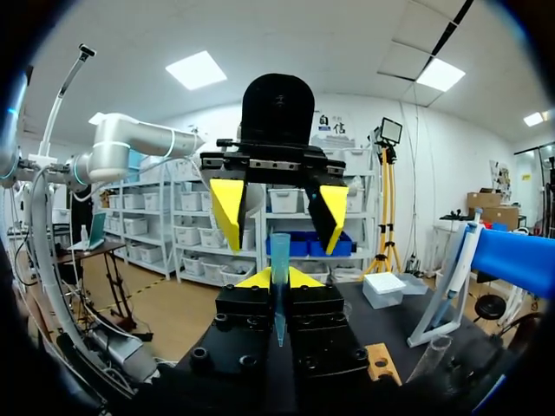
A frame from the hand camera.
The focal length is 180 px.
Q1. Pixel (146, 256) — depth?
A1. 2153 millimeters.

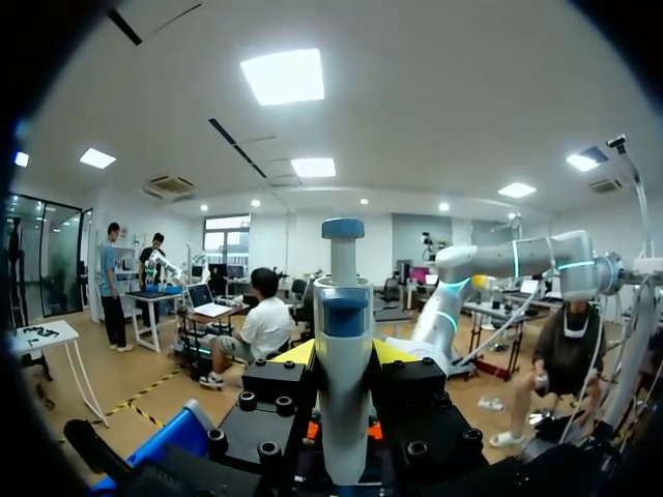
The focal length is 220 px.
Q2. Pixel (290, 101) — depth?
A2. 1577 millimeters.

